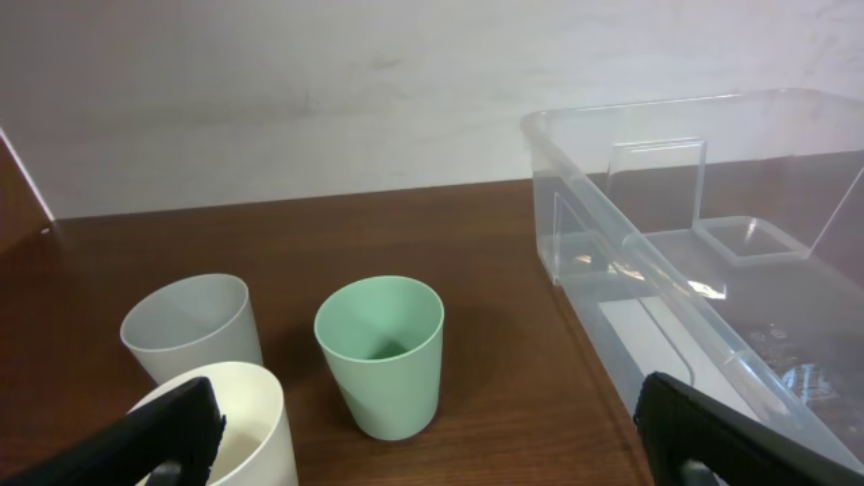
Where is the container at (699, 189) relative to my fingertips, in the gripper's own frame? Right by 27.0 centimeters, down by 7.2 centimeters, forward by 35.0 centimeters.
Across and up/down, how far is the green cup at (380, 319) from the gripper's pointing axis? Left by 3.6 centimeters, down by 10.8 centimeters.
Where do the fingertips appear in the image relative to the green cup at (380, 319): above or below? Below.
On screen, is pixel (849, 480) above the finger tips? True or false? False.
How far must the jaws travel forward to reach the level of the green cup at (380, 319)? About 18.0 centimeters.
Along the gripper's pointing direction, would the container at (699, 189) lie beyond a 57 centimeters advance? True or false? False.
